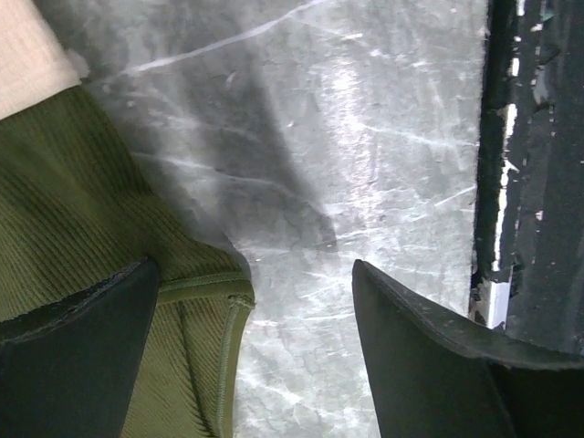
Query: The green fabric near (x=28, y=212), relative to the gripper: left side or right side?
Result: Left.
